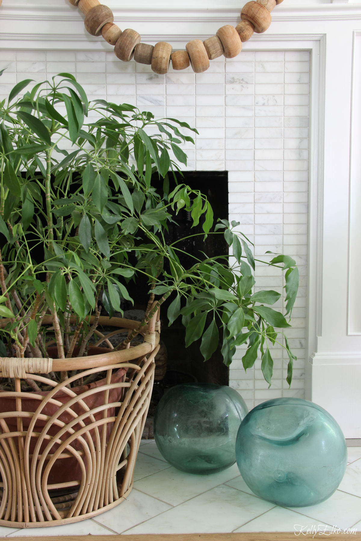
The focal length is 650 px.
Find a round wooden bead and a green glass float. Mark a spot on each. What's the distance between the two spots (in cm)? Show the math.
Round wooden bead: at (197, 56), depth ≈ 162.3 cm
Green glass float: at (291, 452), depth ≈ 132.9 cm
Offset across the image ≈ 92.3 cm
Depth offset = 162.3 - 132.9 = 29.4 cm
Distance = √(offset across the image² + depth offset²) = √(92.3² + 29.4²) = 96.9 cm
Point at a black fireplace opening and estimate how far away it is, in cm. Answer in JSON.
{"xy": [173, 335], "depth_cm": 187.0}
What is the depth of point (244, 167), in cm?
173.5
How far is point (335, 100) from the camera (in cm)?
169.5
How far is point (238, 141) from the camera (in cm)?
172.8
